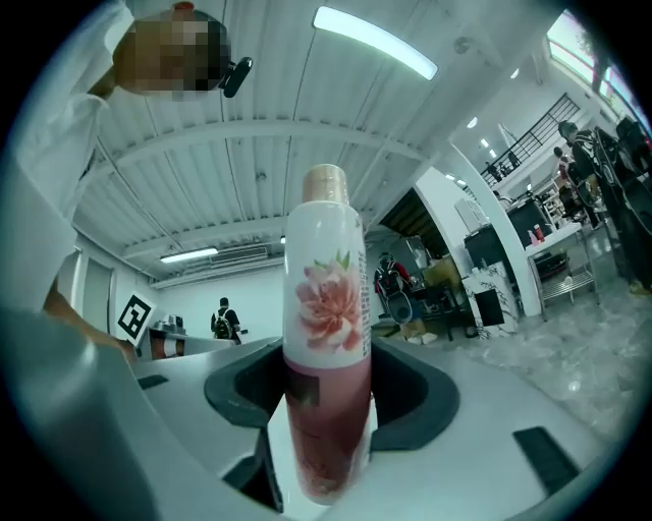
Note to self: check how much farther the point at <354, 186> is from the camera than the point at <352, 164>. Report lengths in meters. Number only.
=> 0.50
Is the point at <426, 129> nearer the camera than the point at <273, 305>, or is it the reverse?
=> point at <426, 129>
Report the point-to-point distance between the point at <352, 164> and the point at <426, 129>. Report lengths in meters. Number only.
=> 1.32
